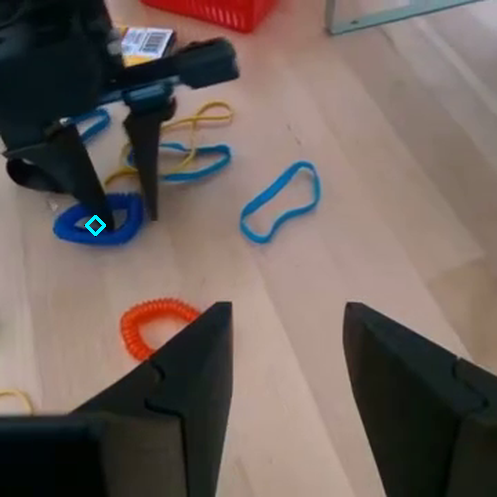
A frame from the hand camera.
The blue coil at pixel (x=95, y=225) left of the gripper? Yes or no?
Yes
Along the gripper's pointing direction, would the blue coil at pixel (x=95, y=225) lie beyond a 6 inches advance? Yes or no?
Yes
